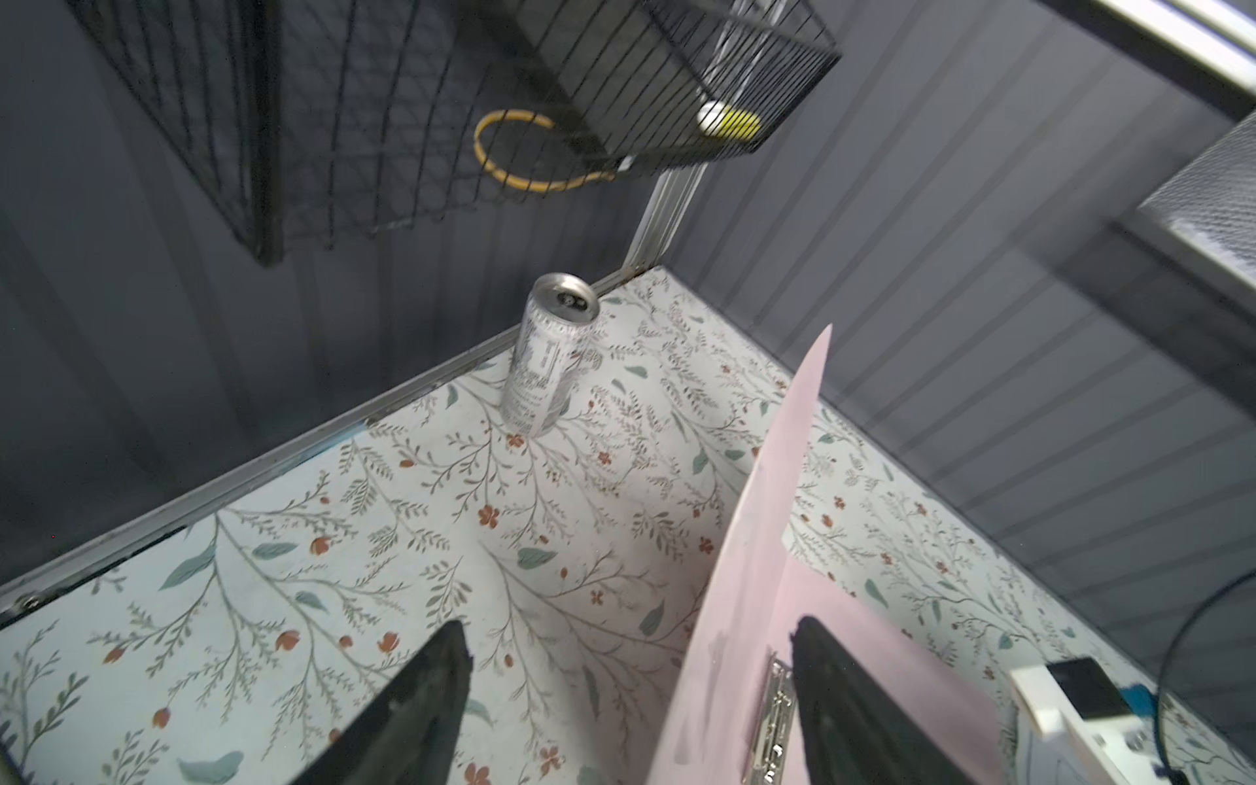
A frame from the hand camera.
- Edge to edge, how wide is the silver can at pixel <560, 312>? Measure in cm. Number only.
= 5.2
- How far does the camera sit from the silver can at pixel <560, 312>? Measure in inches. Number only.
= 13.0
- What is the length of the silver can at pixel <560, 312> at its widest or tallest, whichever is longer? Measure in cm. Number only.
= 14.2
